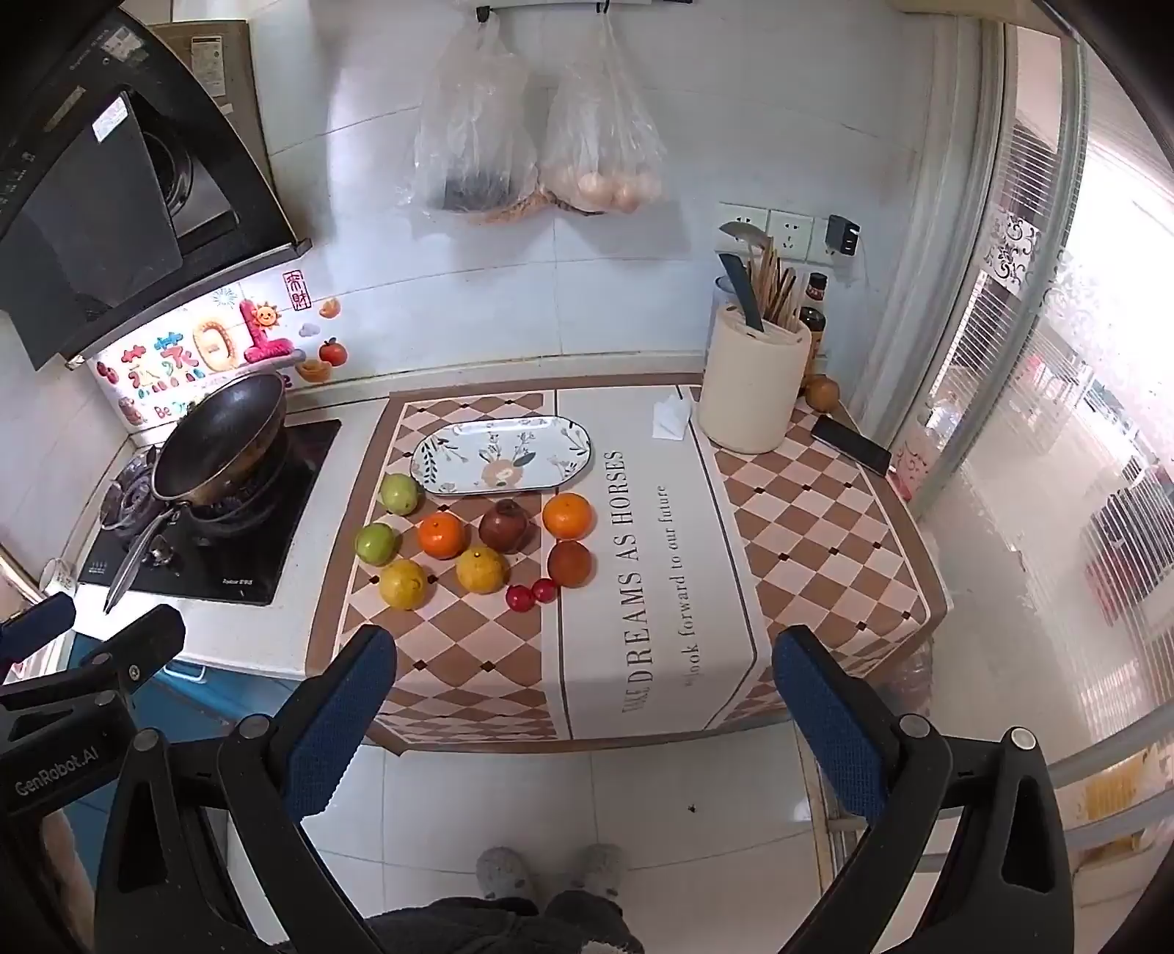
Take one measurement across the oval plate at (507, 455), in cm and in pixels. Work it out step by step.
Actual span ≈ 28.6 cm
Opposite edges: (411, 463), (591, 448)
Span in the image = √((591 - 411)² + (463 - 448)²) = 181 px
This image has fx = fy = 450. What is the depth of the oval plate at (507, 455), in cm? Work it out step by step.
Distance = focal length × actual span / span in the image = 450 × 28.6 / 181 = 71.1 cm
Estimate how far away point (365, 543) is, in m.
0.561
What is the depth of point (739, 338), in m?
0.586
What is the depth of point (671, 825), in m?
0.964
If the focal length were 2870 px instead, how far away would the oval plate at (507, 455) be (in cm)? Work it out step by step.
Distance = focal length × actual span / span in the image = 2870 × 28.6 / 181 = 453.5 cm
